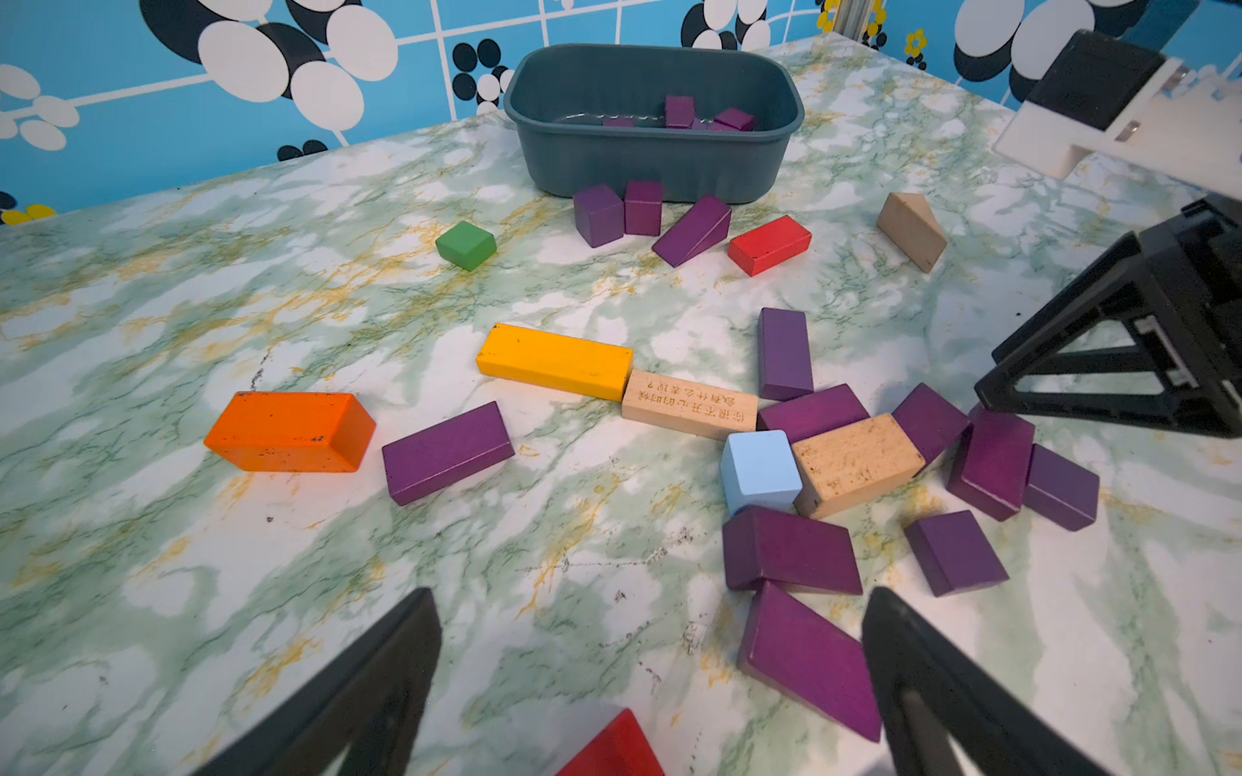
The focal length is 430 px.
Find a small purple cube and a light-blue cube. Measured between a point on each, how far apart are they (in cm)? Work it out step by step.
Small purple cube: pixel (1063, 489), depth: about 22.1 cm
Light-blue cube: pixel (761, 478), depth: about 20.4 cm
Gap in the image plane: about 15.8 cm
Depth gap = 22.1 - 20.4 = 1.7 cm
Distance = sqrt(gap in the image plane^2 + depth gap^2) = sqrt(15.8^2 + 1.7^2) = 15.9 cm
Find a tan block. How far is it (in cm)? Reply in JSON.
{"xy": [860, 459], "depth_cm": 21.3}
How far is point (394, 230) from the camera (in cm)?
35.2
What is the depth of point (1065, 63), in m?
0.17
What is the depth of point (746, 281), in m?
0.33
